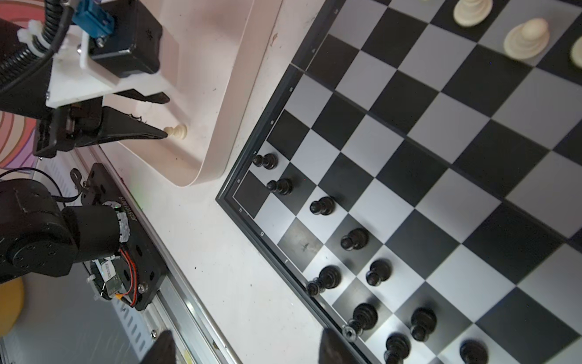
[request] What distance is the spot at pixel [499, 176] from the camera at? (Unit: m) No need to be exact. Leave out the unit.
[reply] 0.17
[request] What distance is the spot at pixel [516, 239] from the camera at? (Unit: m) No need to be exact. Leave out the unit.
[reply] 0.17
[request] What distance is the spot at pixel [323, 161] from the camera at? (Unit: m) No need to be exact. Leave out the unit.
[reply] 0.21
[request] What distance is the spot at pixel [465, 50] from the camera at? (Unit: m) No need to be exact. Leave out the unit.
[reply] 0.18
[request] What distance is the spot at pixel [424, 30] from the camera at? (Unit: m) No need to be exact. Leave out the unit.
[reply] 0.19
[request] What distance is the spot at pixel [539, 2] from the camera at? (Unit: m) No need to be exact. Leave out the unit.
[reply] 0.16
